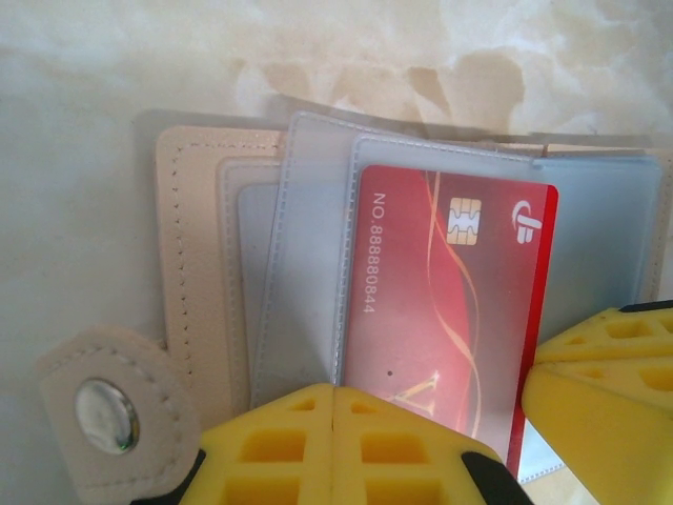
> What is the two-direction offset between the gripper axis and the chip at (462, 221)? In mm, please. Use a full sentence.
Aligning the claw with the chip at (462, 221) in gripper coordinates takes 31 millimetres to the right and 36 millimetres up.
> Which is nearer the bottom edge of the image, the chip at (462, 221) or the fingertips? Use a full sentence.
The fingertips are nearer the bottom of the image than the chip at (462, 221).
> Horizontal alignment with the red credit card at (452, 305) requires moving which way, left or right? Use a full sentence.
The side of the gripper that the red credit card at (452, 305) is on is the right.
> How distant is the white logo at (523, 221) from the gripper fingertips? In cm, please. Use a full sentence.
From the fingertips, the distance to the white logo at (523, 221) comes to 6.5 centimetres.
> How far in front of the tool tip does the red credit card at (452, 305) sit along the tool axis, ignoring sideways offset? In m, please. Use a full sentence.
Measured along the approach axis, the fingertips are short of the red credit card at (452, 305) by 0.016 metres.
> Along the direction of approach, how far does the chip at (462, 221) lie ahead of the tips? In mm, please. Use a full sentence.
Along the tool axis, the chip at (462, 221) sits beyond the tool tip by 23 millimetres.
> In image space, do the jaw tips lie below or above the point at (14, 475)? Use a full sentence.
In the photo, the jaw tips are above the point at (14, 475).
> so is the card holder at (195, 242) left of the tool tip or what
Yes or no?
yes
